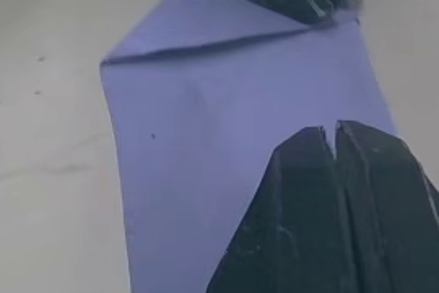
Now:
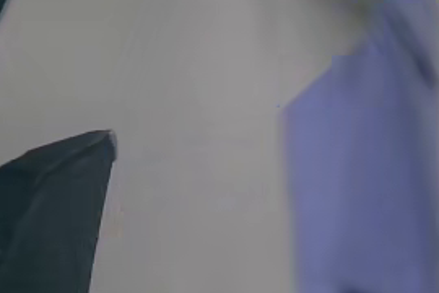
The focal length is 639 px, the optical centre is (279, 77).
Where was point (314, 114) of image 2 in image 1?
[149, 63]
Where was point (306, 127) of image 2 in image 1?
[140, 90]
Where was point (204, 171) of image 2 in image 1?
out of view
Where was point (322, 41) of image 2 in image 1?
out of view
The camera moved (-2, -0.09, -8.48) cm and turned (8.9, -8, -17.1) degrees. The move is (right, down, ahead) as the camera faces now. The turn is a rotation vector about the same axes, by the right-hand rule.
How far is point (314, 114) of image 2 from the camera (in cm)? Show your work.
In image 1: (149, 63)
Lens distortion: small
Without the rotation = (149, 63) rotated by (-8.9, 8, 17.1) degrees = (233, 137)
Shift in x = 233 - 314 = -81 px
Pixels from centre = 233 - 279 = -46 px
Depth = (focal length · move right - pixels from centre · move ahead) / shift = (639 · (-2) - (-46) · (-8.48)) / (-81) = (-1278 - 390.08) / (-81) = -1668.08 / (-81) = 20.6 cm
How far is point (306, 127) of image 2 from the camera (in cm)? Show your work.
In image 1: (140, 90)
Lens distortion: small
Without the rotation = (140, 90) rotated by (-8.9, 8, 17.1) degrees = (217, 160)
Shift in x = 217 - 306 = -89 px
Pixels from centre = 217 - 279 = -62 px
Depth = (focal length · move right - pixels from centre · move ahead) / shift = (639 · (-2) - (-62) · (-8.48)) / (-89) = (-1278 - 525.76) / (-89) = -1803.76 / (-89) = 20.3 cm
